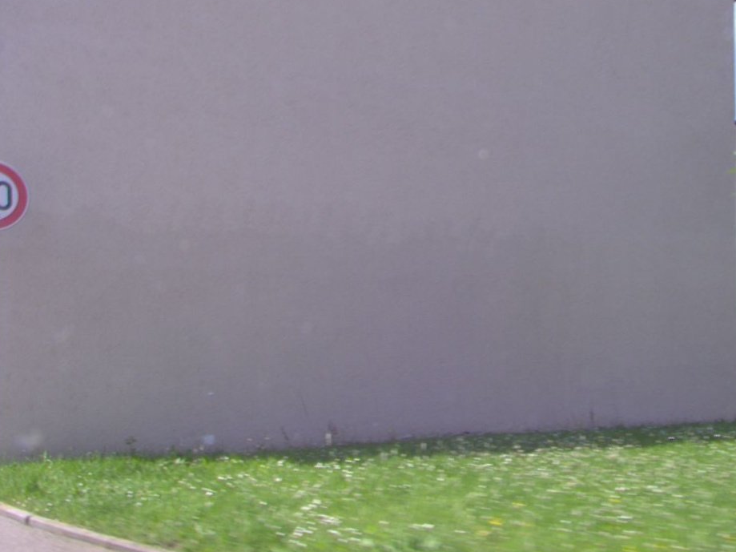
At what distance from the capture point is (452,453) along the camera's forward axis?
7772 millimetres

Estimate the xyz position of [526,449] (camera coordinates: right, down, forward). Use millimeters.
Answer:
(1644, 1721, 7910)

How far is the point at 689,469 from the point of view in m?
6.53

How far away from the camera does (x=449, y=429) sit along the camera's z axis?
31.2ft

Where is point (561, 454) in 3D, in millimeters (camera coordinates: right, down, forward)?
(1884, 1668, 7433)

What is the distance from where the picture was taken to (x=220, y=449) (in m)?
8.39

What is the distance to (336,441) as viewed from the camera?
893 centimetres

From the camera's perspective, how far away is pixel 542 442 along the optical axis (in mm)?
8762

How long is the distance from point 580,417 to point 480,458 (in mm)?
3428

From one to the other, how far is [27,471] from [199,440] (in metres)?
2.06

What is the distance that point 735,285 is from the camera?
11338 millimetres

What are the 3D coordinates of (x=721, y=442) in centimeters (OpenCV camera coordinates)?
(392, 177, 837)

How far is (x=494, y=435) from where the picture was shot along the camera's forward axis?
9.62 meters

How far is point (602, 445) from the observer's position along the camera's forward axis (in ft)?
26.8
